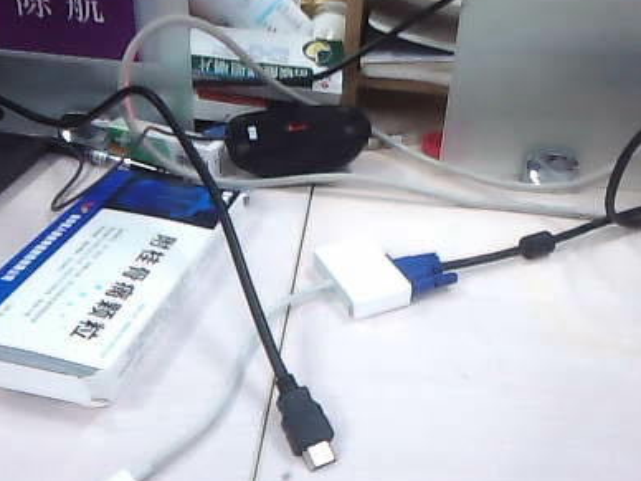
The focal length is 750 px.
- Camera distance of the white adapter near x=362, y=281?
- About 43.9 cm.
- which one is more distant the spot at pixel x=412, y=412 or the spot at pixel x=465, y=162
- The spot at pixel x=465, y=162.
- How much larger is the depth of the spot at pixel x=296, y=58 than that of the spot at pixel x=123, y=242?
- About 14.6 cm.
- How far is the white adapter near x=362, y=281 away from the spot at pixel x=296, y=58?
- About 23.4 cm.
- depth from camera for the spot at pixel x=537, y=131
- About 55.4 cm.
